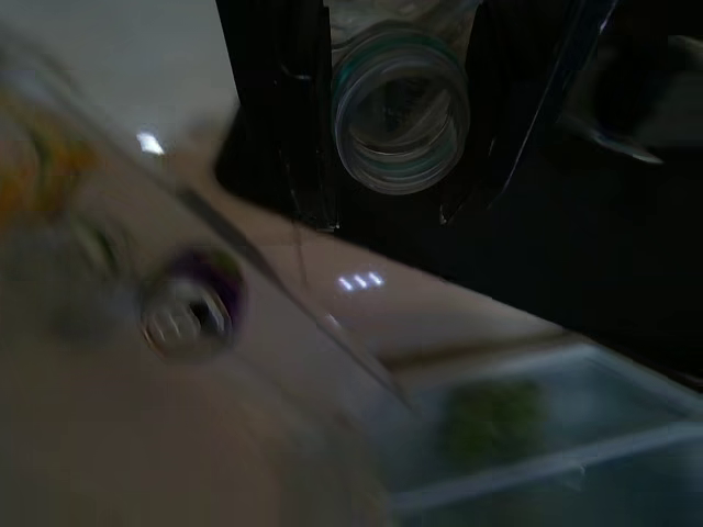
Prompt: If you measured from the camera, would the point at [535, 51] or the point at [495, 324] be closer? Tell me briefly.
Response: Going with the point at [535, 51].

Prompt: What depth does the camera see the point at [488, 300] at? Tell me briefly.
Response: Its depth is about 817 millimeters.

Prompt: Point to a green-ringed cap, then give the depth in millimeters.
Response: [401, 110], 82 millimeters

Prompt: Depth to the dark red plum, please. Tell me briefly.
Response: I don't see any dark red plum in this image.

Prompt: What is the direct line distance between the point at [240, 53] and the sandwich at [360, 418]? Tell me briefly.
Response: This photo doesn't show any sandwich.

